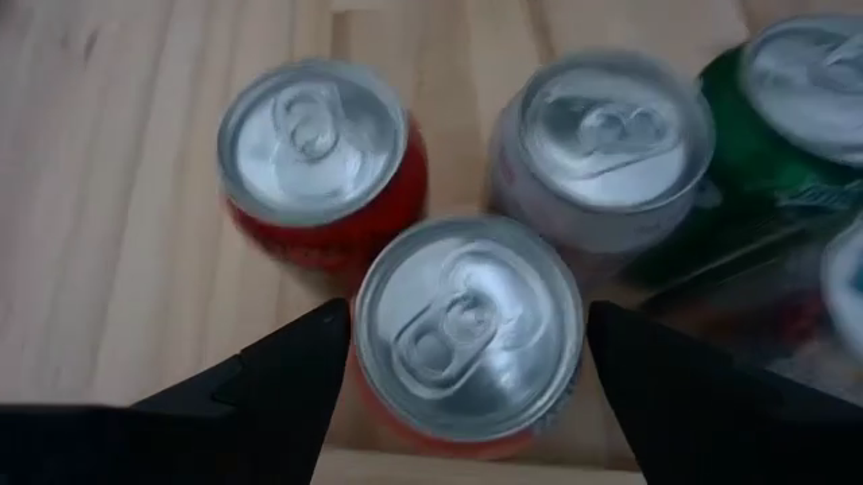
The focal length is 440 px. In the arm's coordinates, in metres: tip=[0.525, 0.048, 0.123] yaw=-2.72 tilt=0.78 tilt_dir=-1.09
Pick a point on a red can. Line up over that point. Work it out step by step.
Red can: at (464, 336)
Where the gripper would land: (475, 323)
Error right in the picture ≈ -0.003 m
Error up in the picture ≈ -0.004 m
Picture right, in the arm's axes = (cos(yaw), sin(yaw)) = (cos(-2.72), sin(-2.72)) = (-0.912, -0.409)
Picture up, in the arm's axes = (-sin(yaw), cos(yaw)) = (0.409, -0.912)
Move = error right × picture right + error up × picture up = -0.003 × (-0.912, -0.409) + (-0.004) × (0.409, -0.912) = (0.001, 0.005) m
Goal = tip + move = (0.525, 0.048) + (0.001, 0.005) = (0.526, 0.053) m
Length of the move = √(0.001² + 0.005²) = 0.005 m
Lined up already (within 0.02 m)? 0.005 < 0.02, so yes
